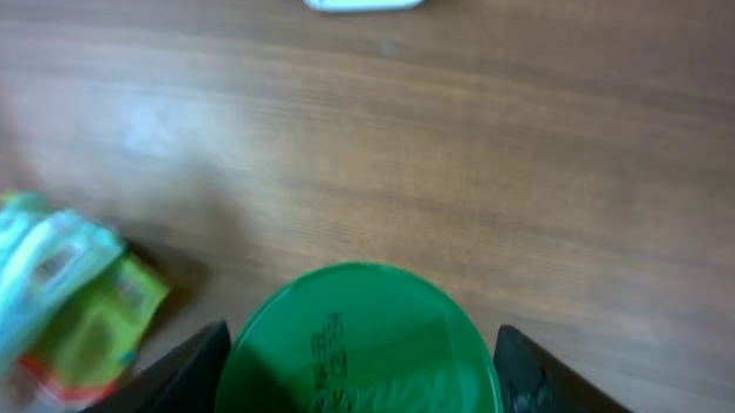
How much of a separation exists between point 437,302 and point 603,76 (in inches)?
9.95

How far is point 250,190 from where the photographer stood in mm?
258

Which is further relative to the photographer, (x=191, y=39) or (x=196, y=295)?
(x=191, y=39)

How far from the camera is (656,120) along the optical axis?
0.831 ft

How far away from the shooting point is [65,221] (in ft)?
0.763

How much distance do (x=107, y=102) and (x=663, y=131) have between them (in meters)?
0.386

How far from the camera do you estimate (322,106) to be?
26.5 cm

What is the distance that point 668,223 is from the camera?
0.796 ft

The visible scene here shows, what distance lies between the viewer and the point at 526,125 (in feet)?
0.842

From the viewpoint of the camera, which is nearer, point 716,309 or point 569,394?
point 569,394

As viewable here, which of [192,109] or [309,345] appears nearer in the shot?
[309,345]

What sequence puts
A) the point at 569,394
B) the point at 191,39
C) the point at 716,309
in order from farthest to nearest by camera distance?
the point at 191,39 → the point at 716,309 → the point at 569,394

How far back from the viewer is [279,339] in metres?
0.082

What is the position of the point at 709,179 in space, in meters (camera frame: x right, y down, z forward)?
(0.220, -0.017, 0.246)

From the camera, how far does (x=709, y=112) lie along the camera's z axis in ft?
0.829

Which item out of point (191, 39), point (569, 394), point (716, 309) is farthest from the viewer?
point (191, 39)

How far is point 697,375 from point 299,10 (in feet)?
1.151

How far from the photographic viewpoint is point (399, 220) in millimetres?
250

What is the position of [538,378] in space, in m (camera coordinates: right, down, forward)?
(0.032, 0.032, 0.071)

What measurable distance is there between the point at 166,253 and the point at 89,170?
85 mm

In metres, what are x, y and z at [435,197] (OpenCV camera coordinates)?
(0.045, -0.006, 0.252)

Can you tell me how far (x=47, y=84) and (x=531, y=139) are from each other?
35.1cm

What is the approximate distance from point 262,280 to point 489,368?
19.2 centimetres
